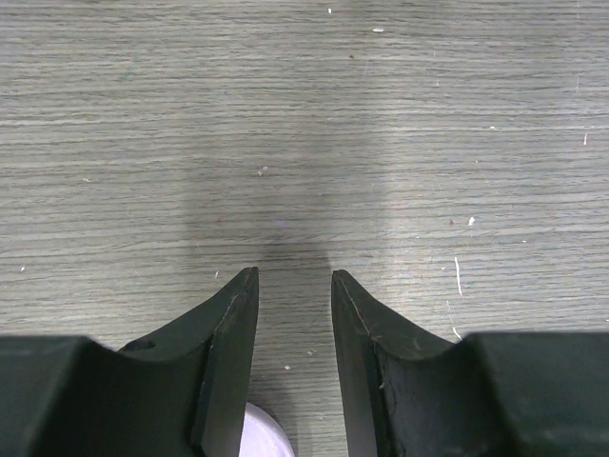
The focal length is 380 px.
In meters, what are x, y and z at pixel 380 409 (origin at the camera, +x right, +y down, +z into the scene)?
(0.013, 0.029, 0.062)

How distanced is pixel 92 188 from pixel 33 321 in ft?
0.202

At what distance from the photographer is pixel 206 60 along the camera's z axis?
0.501 ft

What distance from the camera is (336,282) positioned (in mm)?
127

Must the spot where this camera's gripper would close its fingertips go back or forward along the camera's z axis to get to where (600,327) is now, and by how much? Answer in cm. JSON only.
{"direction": "forward", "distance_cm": 2.1}

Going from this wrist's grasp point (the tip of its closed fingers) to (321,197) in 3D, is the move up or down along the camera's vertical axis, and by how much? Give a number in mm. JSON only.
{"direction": "up", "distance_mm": 33}

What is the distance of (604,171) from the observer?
0.166 m

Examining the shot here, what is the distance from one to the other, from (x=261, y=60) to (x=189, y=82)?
0.031 meters

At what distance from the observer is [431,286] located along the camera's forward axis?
16.4 centimetres

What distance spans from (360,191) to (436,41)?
0.235 ft

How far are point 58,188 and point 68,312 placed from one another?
52mm

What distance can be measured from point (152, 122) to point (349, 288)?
0.105 meters

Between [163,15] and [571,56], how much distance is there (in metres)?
0.175

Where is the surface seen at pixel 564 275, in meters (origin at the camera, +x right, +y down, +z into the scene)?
(0.120, 0.019, 0.168)

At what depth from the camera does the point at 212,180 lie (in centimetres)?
15.6

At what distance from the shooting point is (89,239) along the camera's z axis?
15.4 centimetres

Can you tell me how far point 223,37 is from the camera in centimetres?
15.2

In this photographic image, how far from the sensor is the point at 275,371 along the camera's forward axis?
163mm

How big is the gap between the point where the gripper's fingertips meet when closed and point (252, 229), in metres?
0.027

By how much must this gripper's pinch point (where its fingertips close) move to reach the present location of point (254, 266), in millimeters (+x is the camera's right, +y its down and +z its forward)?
(-17, -4, 10)

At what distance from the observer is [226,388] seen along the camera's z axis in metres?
0.084

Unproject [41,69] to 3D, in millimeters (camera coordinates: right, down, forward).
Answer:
(-104, -66, 149)
